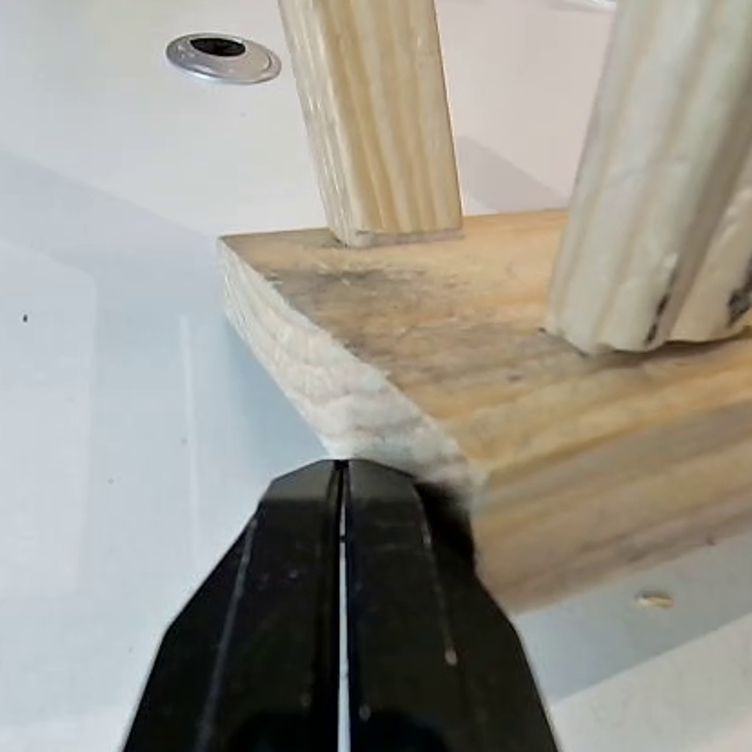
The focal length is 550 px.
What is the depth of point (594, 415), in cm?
8.0
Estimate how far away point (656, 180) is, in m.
0.08
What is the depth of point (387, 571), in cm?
6.5
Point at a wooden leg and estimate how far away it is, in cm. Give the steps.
Location: (358, 17)
Opposite edges: (302, 106), (444, 87)
Size in pixels = √((444 - 302)² + (106 - 87)²) = 143 px
Real size ≈ 3.5 cm
Depth = focal length · real size / size in pixels = 550 · 3.5 / 143 = 13.5 cm
